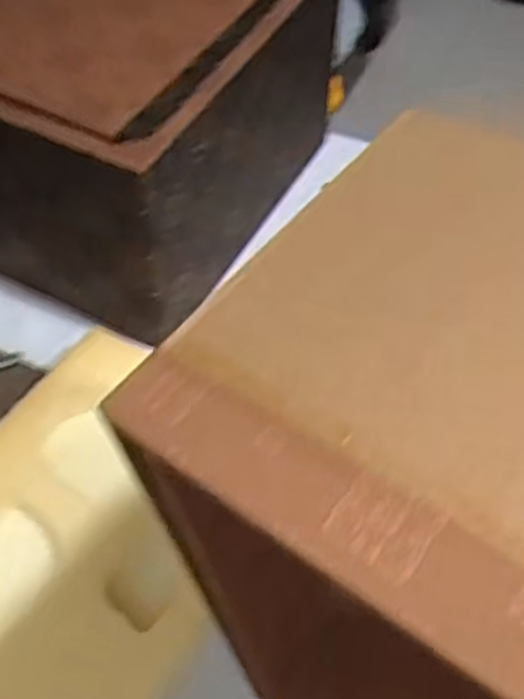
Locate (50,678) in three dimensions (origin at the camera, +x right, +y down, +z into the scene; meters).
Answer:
(-0.147, 0.229, 0.554)

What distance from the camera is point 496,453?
0.25 m

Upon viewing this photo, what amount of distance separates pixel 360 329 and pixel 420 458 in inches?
2.10

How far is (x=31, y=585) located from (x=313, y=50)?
1.799 feet

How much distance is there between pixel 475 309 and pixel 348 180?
0.07 metres

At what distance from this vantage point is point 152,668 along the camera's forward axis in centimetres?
55.8

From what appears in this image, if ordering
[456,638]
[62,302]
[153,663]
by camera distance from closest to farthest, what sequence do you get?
[456,638] → [153,663] → [62,302]

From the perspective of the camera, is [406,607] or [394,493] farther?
[394,493]

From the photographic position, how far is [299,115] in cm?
81.5

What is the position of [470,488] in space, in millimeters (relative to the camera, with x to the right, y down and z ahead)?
(63, 42, 246)

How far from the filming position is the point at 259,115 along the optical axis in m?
0.75

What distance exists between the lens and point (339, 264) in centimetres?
29.9

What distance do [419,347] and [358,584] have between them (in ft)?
0.28

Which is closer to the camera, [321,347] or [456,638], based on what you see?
[456,638]

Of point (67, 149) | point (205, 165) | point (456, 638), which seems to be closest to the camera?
point (456, 638)

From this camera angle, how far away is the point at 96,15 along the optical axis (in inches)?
28.80

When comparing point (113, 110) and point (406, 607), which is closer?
point (406, 607)

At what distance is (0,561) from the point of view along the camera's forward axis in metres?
0.61

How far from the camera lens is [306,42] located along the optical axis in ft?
2.52

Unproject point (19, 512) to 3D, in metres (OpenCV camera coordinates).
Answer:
(-0.195, 0.131, 0.641)

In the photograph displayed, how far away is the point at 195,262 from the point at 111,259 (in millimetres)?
77

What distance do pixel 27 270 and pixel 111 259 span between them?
0.14m

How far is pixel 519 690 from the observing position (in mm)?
210
